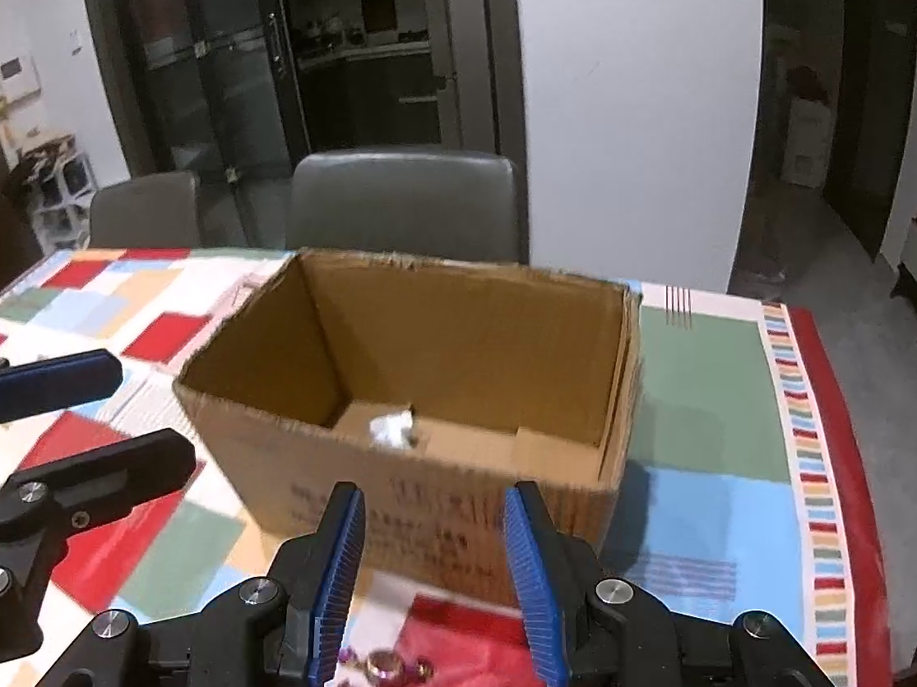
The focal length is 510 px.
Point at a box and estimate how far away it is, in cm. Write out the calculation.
Position in the image: (516, 366)
Edges: (371, 565), (432, 260)
Apparent span = √((432 − 371)² + (565 − 260)²) = 311 px
Real span ≈ 19.6 cm
Depth = focal length × real span / apparent span = 510 × 19.6 / 311 = 32.1 cm
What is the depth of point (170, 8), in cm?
129.8
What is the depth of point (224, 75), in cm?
144.2
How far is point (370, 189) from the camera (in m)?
0.691
